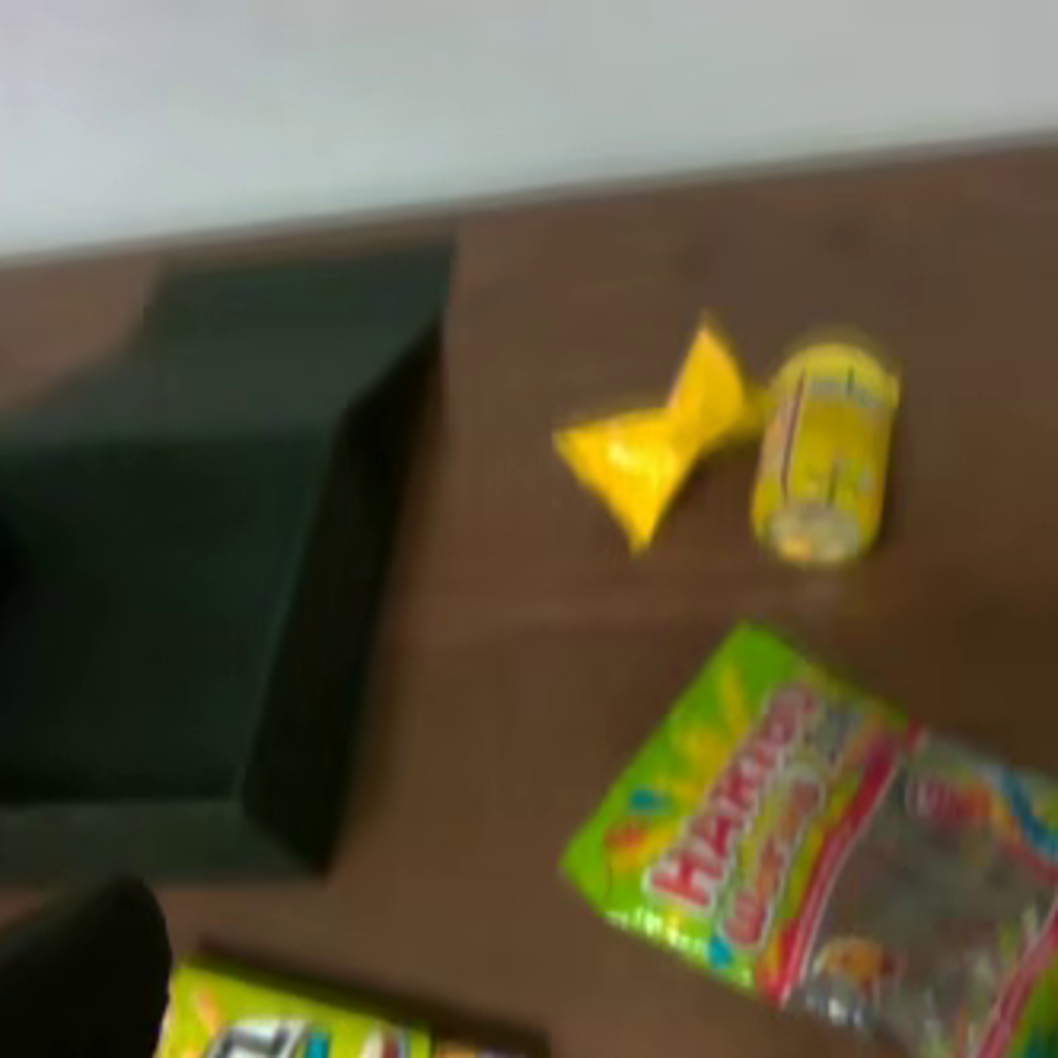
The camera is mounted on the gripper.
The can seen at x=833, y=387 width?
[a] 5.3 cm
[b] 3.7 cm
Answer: a
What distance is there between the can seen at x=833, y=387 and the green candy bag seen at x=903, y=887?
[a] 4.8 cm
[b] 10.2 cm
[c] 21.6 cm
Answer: c
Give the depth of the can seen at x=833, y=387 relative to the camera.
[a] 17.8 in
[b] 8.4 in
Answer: a
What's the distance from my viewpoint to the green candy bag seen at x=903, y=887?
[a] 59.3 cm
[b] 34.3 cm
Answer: b
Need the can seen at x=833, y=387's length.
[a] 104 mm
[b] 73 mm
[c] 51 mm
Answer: a
